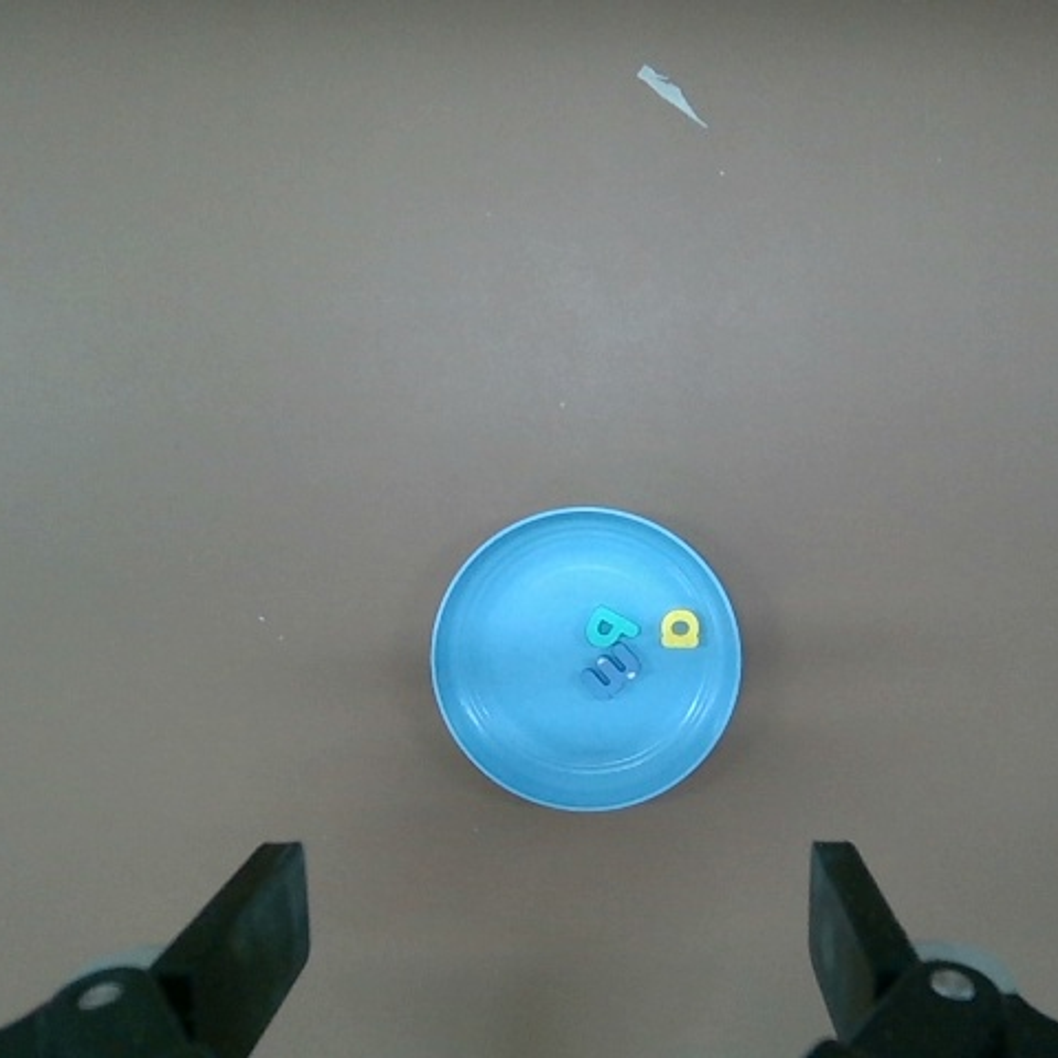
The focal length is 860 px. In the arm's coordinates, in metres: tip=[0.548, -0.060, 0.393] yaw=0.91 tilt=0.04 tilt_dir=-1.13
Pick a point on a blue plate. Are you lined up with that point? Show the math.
Blue plate: at (587, 704)
Going straight down, the gripper lands at: (611, 558)
Error right in the picture ≈ -0.018 m
Error up in the picture ≈ -0.096 m
Picture right, in the arm's axes = (cos(yaw), sin(yaw)) = (cos(0.91), sin(0.91)) = (0.614, 0.790)
Picture up, in the arm's axes = (-sin(yaw), cos(yaw)) = (-0.790, 0.614)
Move = error right × picture right + error up × picture up = -0.018 × (0.614, 0.790) + (-0.096) × (-0.790, 0.614) = (0.065, -0.073) m
New position = tip + move = (0.548, -0.060) + (0.065, -0.073) = (0.613, -0.133) m
Distance to move = √(0.065² + (-0.073)²) = 0.098 m
Lined up (within 0.02 m)? 0.098 ≥ 0.02, so no
